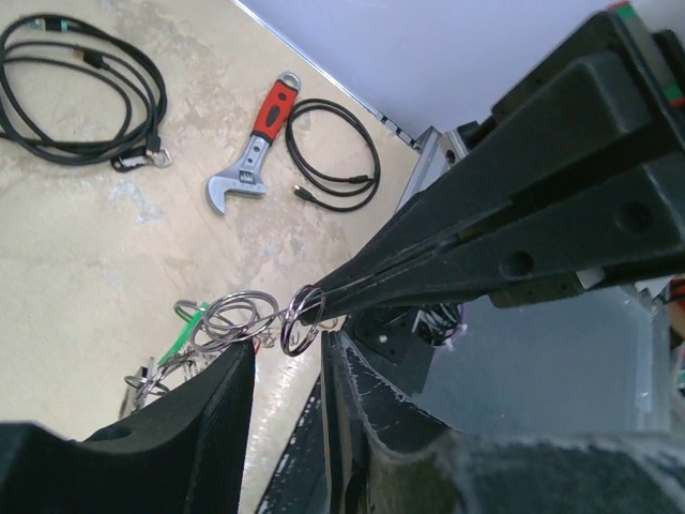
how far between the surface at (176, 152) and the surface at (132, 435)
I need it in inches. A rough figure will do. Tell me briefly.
Looks like 20 inches.
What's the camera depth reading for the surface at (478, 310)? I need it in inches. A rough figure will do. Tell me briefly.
26 inches or so.
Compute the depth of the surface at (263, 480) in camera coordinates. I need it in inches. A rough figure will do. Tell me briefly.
17 inches or so.
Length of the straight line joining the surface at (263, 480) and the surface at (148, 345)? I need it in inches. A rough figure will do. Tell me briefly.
Roughly 7 inches.
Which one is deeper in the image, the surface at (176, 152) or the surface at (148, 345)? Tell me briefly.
The surface at (176, 152) is further away.
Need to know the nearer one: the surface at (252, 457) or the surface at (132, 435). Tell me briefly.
That's the surface at (132, 435).
